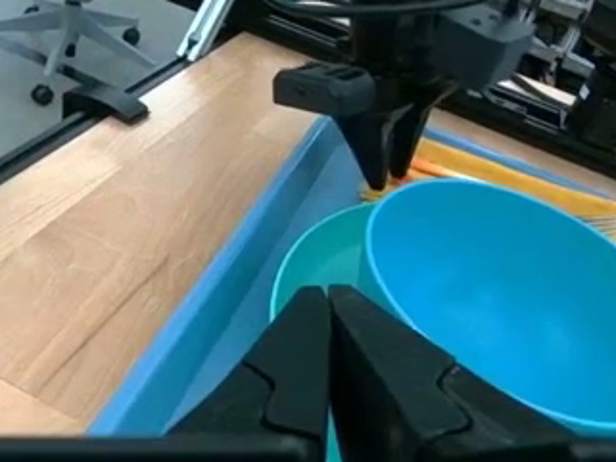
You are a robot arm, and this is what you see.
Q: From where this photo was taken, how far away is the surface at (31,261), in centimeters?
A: 32 cm
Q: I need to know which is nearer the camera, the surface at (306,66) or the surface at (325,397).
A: the surface at (325,397)
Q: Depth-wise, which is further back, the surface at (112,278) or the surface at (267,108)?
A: the surface at (267,108)
